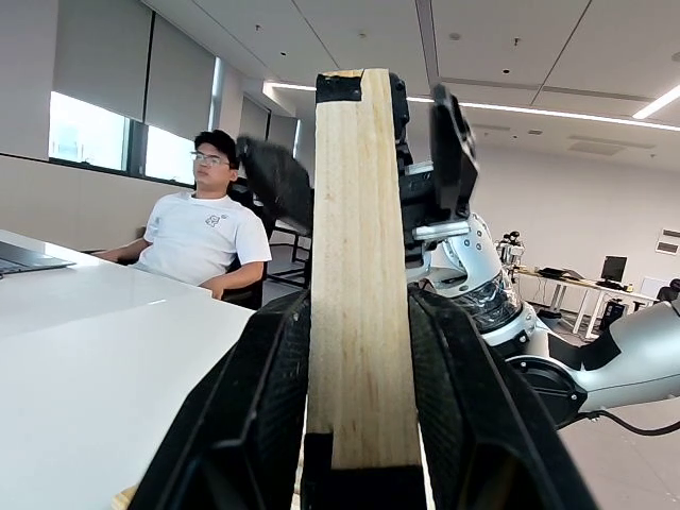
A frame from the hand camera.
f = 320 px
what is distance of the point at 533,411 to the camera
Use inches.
2.1
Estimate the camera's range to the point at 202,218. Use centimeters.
119.9
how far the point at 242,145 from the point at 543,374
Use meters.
0.300
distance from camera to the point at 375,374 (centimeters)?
8.2
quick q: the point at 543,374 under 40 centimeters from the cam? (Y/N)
Y.
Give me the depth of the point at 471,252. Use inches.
11.0
